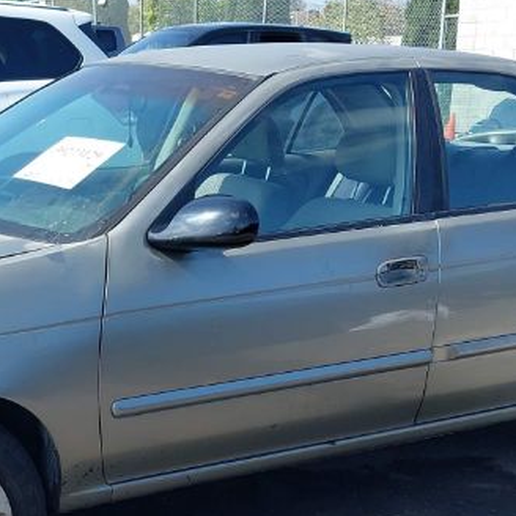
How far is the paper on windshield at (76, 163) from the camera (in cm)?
400.4
